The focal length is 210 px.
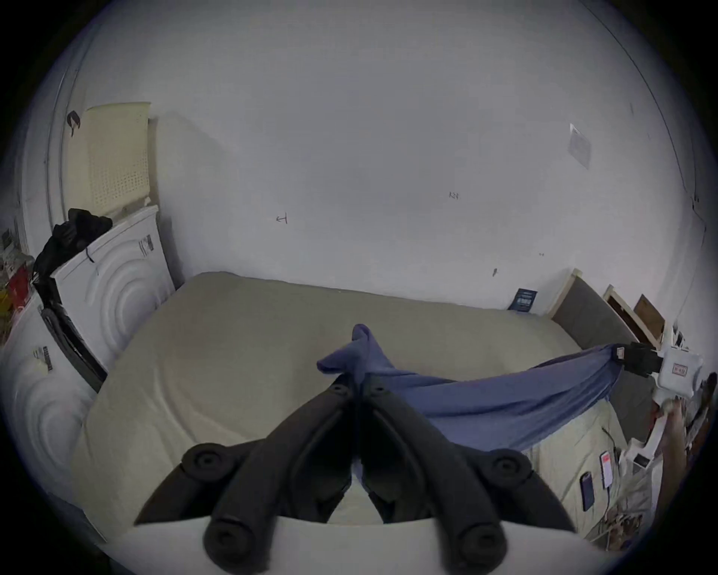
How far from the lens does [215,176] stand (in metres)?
0.647

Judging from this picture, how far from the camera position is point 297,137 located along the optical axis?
594mm

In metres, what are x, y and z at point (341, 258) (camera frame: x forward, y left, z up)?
(0.857, 0.071, 0.123)

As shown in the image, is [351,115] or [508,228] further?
[508,228]

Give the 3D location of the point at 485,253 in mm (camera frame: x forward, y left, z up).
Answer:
(829, -562, 155)

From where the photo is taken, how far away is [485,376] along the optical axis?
58.5 centimetres

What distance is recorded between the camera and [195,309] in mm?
624

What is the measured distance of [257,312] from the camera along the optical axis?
0.690 m

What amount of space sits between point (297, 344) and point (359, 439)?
56.0 centimetres

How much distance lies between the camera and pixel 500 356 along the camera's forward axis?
0.665m

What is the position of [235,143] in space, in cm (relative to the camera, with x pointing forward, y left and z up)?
(58.3, 46.7, 54.6)

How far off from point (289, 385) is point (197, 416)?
25.5 centimetres

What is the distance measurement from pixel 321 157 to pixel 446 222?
524 mm

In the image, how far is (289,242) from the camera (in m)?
0.818

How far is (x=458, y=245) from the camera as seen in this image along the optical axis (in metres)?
0.813

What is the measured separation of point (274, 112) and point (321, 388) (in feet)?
2.935

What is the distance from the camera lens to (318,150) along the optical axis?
0.625m

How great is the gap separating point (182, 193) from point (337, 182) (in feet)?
2.341

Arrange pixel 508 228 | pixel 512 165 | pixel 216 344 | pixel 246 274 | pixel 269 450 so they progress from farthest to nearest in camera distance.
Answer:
1. pixel 246 274
2. pixel 508 228
3. pixel 512 165
4. pixel 216 344
5. pixel 269 450

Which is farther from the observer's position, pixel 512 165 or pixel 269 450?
pixel 512 165

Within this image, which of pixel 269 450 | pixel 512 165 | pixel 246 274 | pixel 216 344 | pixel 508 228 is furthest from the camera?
pixel 246 274

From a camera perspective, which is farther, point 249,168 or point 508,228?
point 508,228

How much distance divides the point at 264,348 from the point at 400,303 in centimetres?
56.0
